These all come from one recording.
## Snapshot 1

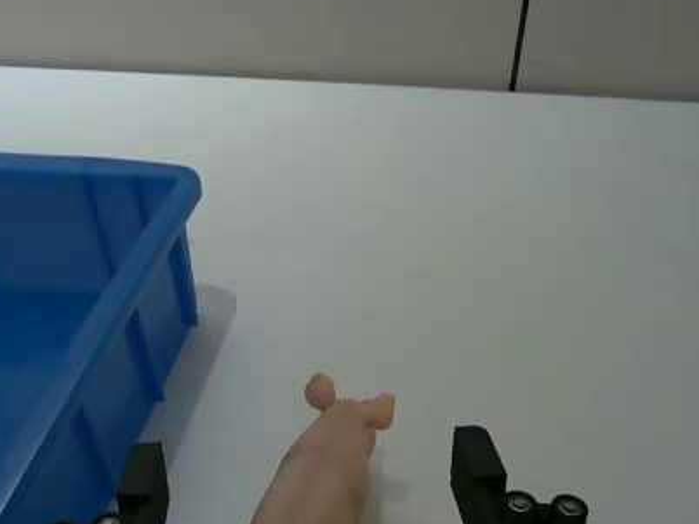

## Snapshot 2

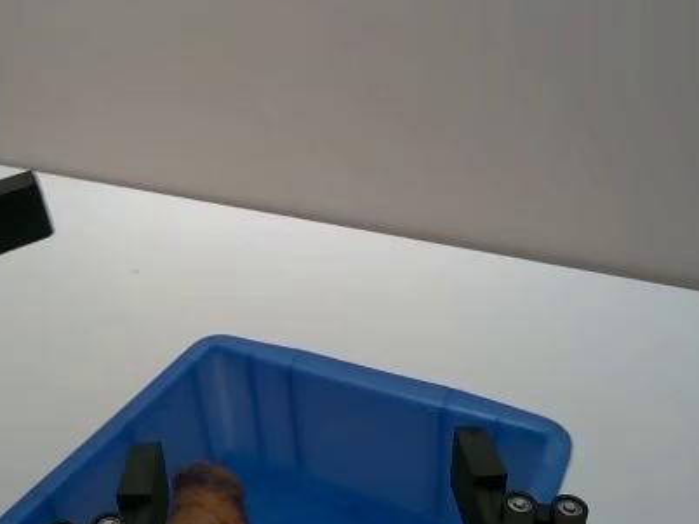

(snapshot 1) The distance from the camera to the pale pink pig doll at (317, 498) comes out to 8 inches.
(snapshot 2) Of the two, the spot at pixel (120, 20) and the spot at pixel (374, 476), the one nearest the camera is the spot at pixel (374, 476).
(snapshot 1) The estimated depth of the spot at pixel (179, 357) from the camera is 12 inches.
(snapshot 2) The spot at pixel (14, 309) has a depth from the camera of 20 inches.
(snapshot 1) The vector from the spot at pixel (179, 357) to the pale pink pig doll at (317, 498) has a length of 5 inches.
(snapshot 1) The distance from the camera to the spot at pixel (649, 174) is 16 inches.
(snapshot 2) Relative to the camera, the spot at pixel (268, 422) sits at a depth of 13 inches.
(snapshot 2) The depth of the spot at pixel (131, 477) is 6 inches.
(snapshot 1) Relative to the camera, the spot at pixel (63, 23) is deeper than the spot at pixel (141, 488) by 15 inches.
